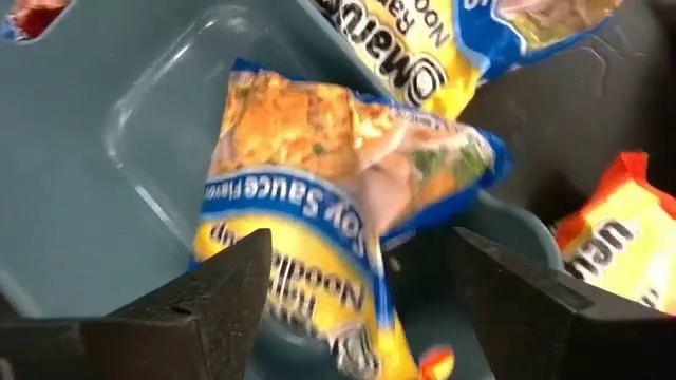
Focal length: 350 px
What is the projected distance from the fingertips to the blue tray near (x=128, y=158) along the approach direction?
=> 8.5 cm
Sideways move to line up with the blue-and-yellow soy sauce noodle packet near (x=338, y=201), please.
=> 1.0 cm left
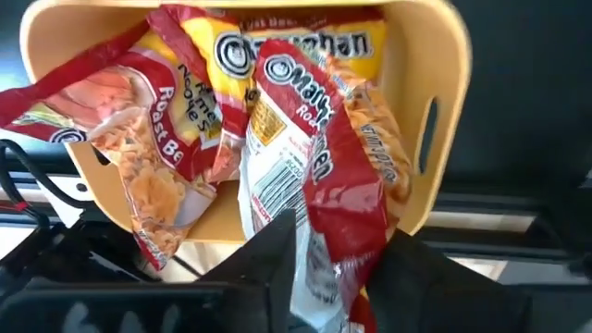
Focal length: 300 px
Sideways move to line up with the red noodle packet near (x=319, y=186), please.
=> 0.5 cm left
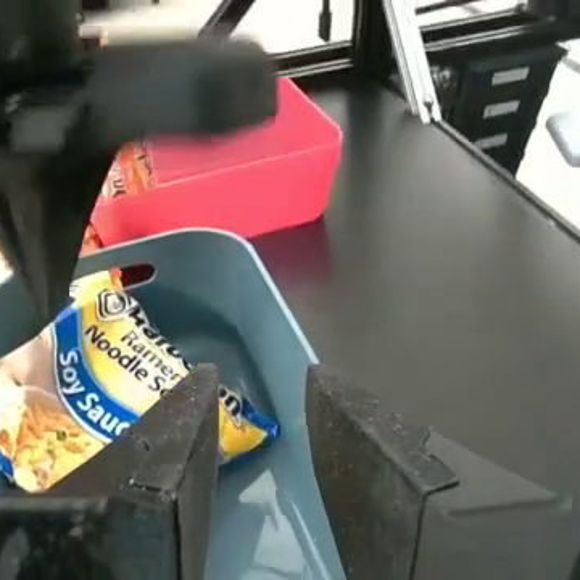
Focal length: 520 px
Sideways move to line up with the packet near (x=107, y=379), please.
=> 6.0 cm left
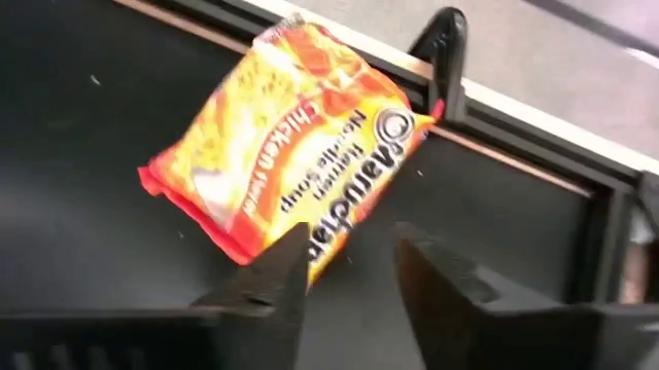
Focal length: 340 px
Sideways move to line up with the orange packet, please.
=> 3.5 cm left
